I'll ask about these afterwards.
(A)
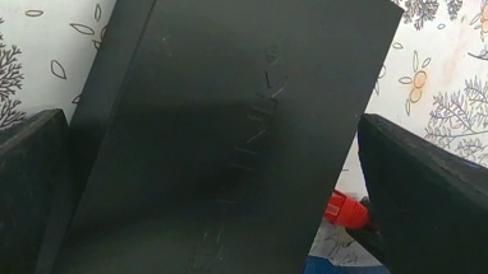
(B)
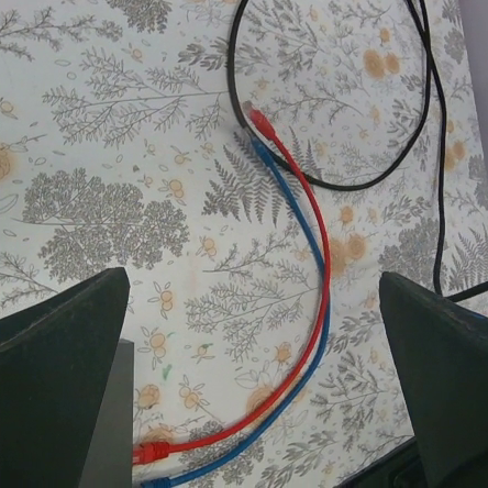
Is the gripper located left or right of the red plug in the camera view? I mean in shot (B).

Right

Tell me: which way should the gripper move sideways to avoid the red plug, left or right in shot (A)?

Left

